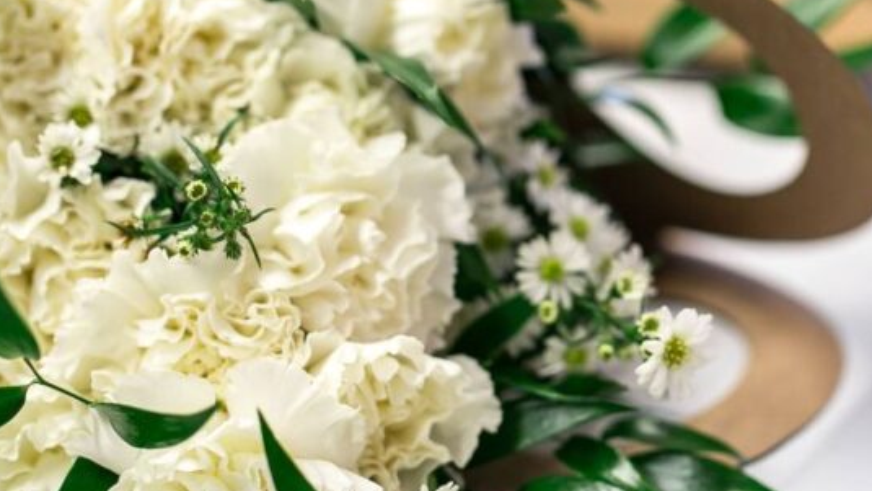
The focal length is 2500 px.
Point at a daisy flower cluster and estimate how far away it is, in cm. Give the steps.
Location: (592, 287)
Endpoints: (522, 150), (672, 395)
Size in the image = sqrt((672 - 522)^2 + (395 - 150)^2) = 287 px
True size: about 8.6 cm
Distance = focal length * true size / size in the image = 2500 * 8.6 / 287 = 74.9 cm
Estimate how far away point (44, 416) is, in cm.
67.8
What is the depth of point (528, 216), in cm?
78.9
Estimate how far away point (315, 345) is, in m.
0.678
